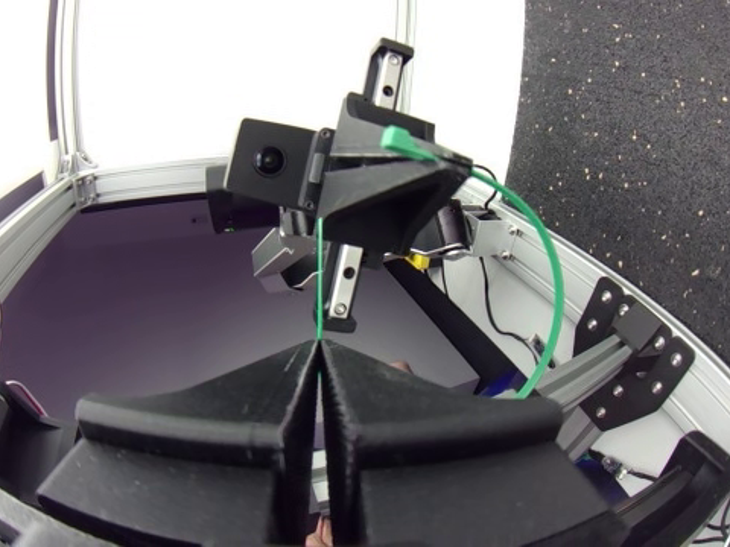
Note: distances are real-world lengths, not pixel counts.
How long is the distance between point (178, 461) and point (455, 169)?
0.310 ft

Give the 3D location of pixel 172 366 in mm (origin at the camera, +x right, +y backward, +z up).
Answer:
(-928, -1465, -475)

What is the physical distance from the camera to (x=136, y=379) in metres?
1.342

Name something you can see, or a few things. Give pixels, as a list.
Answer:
- tie curving (558, 289)
- strap (320, 281)

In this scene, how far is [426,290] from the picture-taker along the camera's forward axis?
200.9 cm

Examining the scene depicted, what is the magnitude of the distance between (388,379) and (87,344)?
6.750 ft

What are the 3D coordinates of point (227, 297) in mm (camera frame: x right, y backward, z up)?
(-834, -1990, -150)

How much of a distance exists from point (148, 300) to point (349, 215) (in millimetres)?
2141

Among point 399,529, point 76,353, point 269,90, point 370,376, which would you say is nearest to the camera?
point 399,529

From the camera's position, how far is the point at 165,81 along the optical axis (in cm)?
53.6

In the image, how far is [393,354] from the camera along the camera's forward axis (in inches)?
67.95

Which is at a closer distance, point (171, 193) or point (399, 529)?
point (399, 529)

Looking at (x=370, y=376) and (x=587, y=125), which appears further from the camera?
(x=587, y=125)

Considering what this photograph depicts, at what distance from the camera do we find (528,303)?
0.501m

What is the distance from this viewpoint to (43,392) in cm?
107.7

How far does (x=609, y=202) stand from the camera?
336 millimetres

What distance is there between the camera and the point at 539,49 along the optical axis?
1.208ft

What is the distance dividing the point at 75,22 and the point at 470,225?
0.844m
